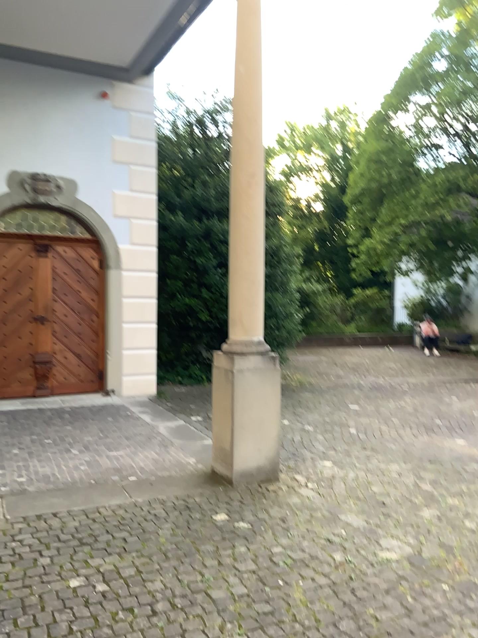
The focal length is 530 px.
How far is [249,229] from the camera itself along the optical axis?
4098 millimetres

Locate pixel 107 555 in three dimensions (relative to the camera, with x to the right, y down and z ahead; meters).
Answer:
(-0.67, 1.24, 2.71)

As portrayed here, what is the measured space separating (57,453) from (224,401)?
1.48 meters

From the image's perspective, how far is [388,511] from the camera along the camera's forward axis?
10.8 ft

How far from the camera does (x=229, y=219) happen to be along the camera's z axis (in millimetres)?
4070

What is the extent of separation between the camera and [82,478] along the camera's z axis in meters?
3.79

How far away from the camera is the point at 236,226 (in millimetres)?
4055

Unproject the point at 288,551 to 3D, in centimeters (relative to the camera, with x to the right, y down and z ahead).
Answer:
(27, 125, 278)

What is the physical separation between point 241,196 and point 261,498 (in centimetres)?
218

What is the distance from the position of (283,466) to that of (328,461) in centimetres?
38

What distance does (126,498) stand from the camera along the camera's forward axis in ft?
11.4

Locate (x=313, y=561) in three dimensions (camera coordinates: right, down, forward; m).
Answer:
(0.38, 1.25, 2.68)

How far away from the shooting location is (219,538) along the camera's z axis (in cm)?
291

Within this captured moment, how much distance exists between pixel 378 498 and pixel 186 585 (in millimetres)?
1575

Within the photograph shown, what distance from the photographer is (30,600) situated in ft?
7.58

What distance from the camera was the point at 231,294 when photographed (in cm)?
411

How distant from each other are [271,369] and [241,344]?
369 millimetres

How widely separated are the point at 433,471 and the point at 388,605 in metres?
1.90
